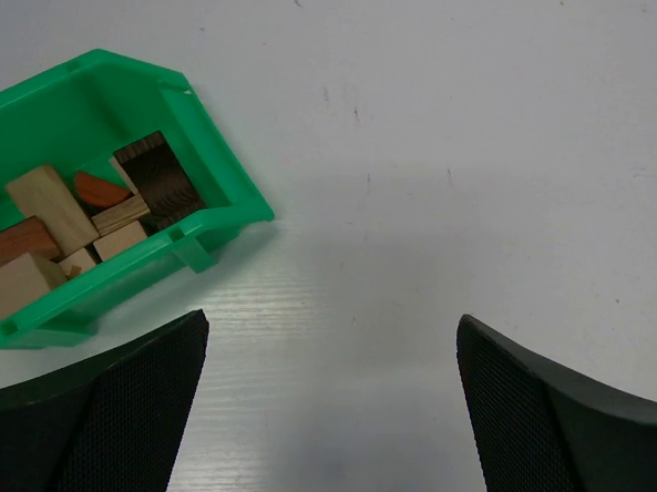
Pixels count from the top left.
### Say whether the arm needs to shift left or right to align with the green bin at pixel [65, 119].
Left, judging by the image.

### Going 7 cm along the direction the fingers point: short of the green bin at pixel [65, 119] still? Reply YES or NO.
YES

